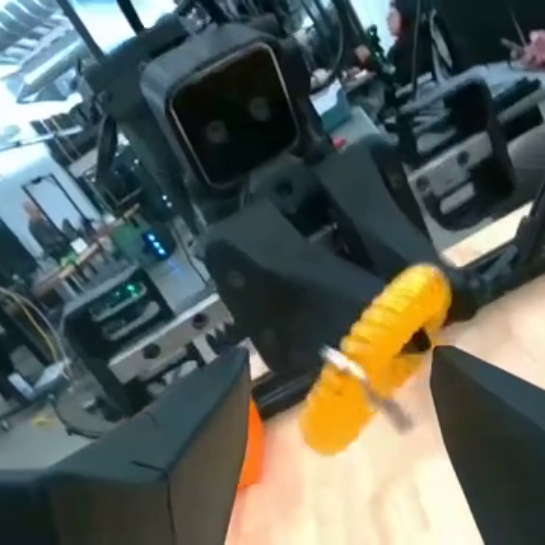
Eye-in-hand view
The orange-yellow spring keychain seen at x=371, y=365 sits 0.9 centimeters from the gripper's fingertips.
